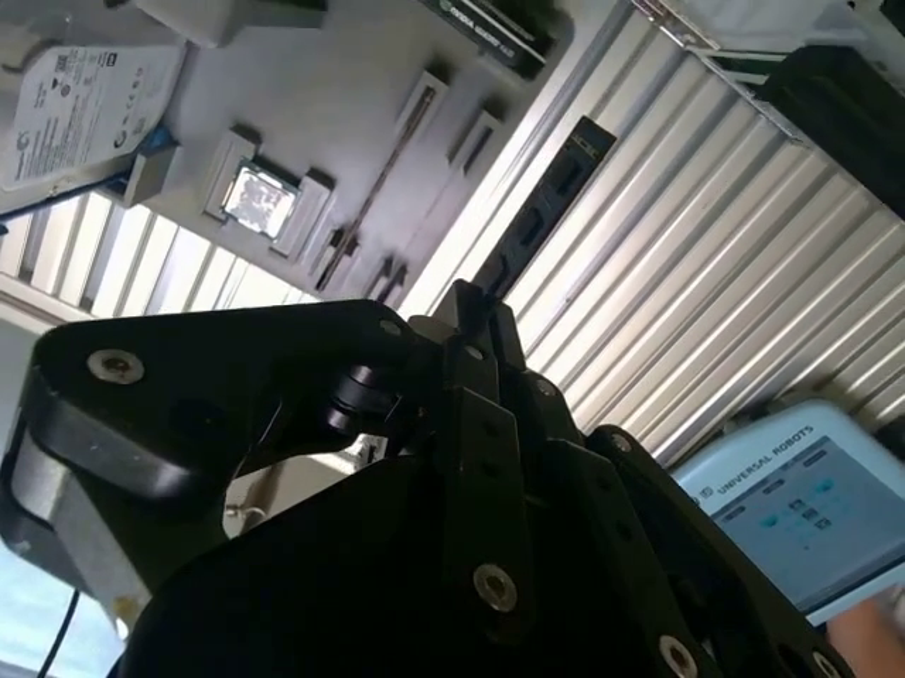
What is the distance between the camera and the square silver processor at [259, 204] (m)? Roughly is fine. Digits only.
0.32
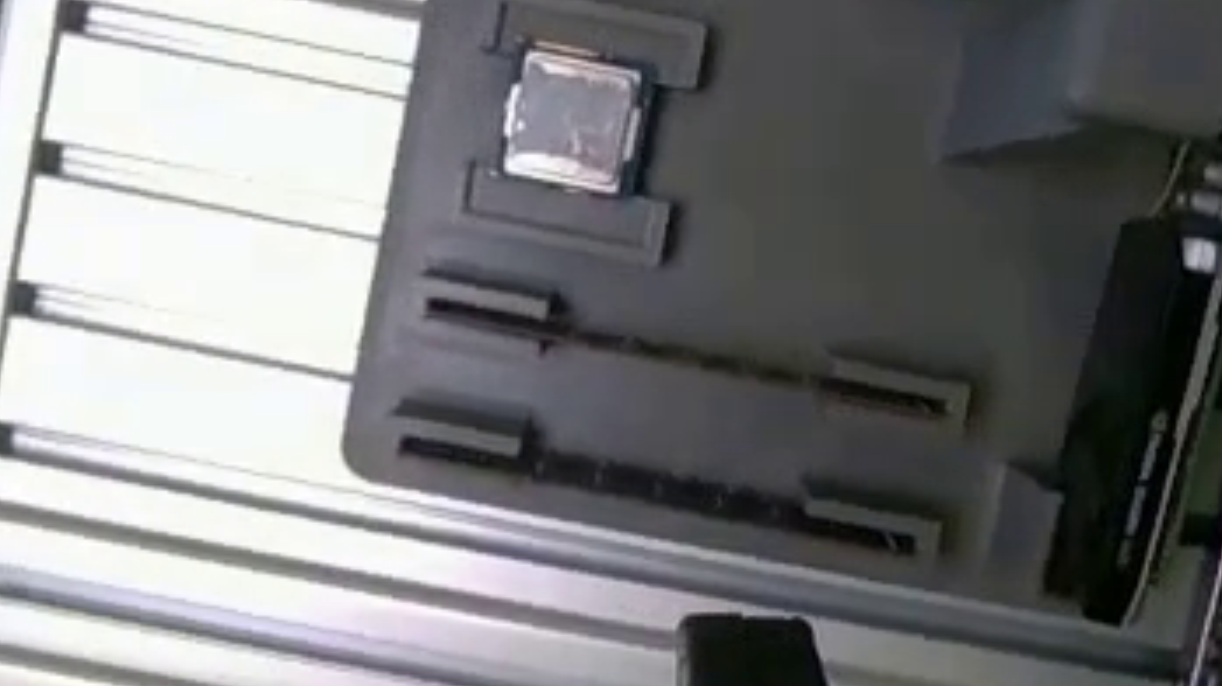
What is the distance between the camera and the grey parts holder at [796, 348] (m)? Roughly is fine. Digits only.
0.37
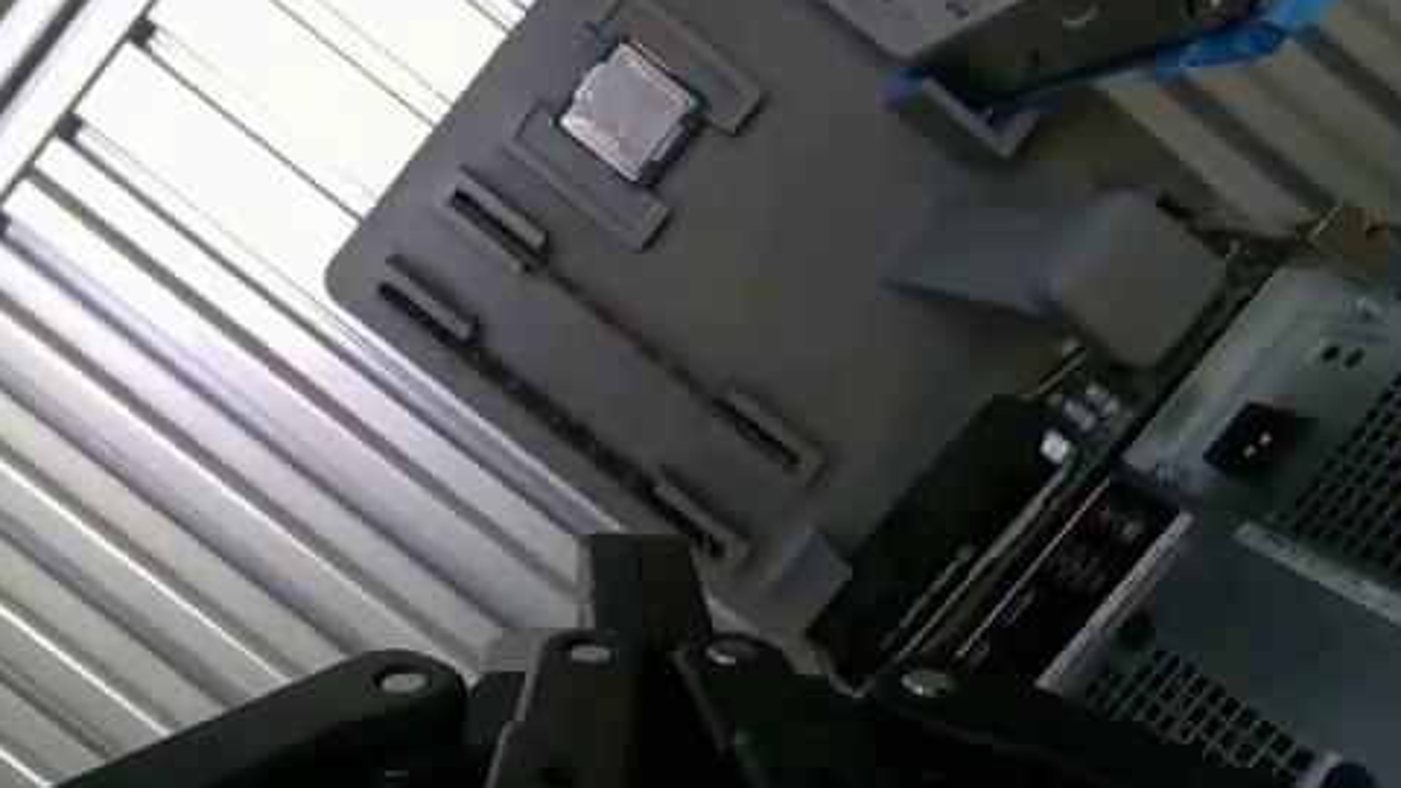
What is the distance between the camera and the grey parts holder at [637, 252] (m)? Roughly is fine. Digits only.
0.37
